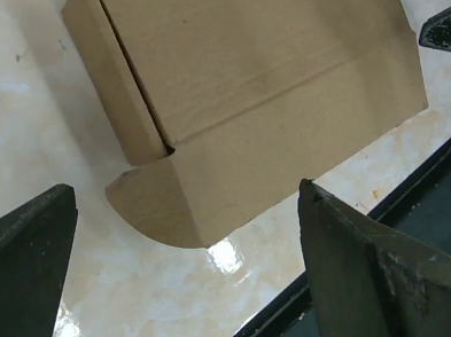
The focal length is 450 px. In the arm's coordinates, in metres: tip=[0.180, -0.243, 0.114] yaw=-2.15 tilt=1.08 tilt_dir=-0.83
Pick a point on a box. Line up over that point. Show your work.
Box: pixel (248, 49)
Spot straight below the gripper: (131, 197)
Offset right in the picture ~ 0.053 m
Offset up in the picture ~ 0.072 m
Picture right, in the arm's axes = (cos(yaw), sin(yaw)) = (cos(-2.15), sin(-2.15)) = (-0.547, -0.837)
Picture up, in the arm's axes = (-sin(yaw), cos(yaw)) = (0.837, -0.547)
Move = offset right * picture right + offset up * picture up = 0.053 * (-0.547, -0.837) + 0.072 * (0.837, -0.547) = (0.031, -0.084) m
Target = tip + move = (0.180, -0.243) + (0.031, -0.084) = (0.211, -0.327) m
Length of the move = sqrt(0.031**2 + (-0.084)**2) = 0.090 m
Already lined up (within 0.02 m)? 0.090 >= 0.02, so no
